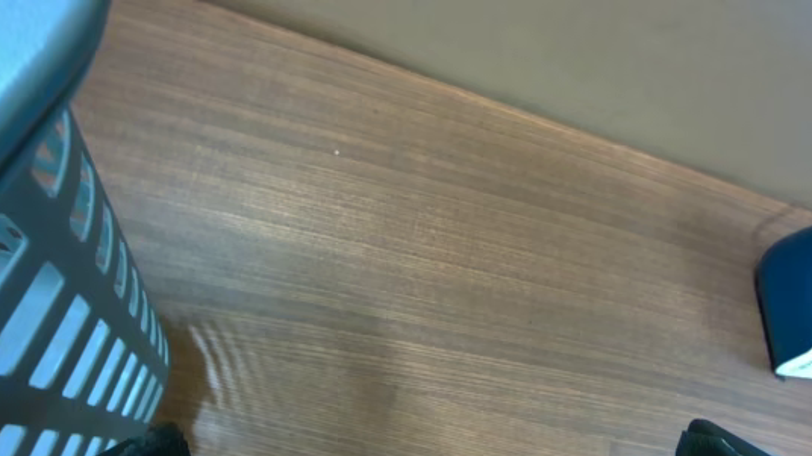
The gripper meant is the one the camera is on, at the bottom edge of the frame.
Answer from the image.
Q: Does the grey slatted basket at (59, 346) appear on the left or right relative to the tool tip?
A: left
Q: What forward distance along the approach axis separates the fingertips from the grey slatted basket?
A: 4.8cm
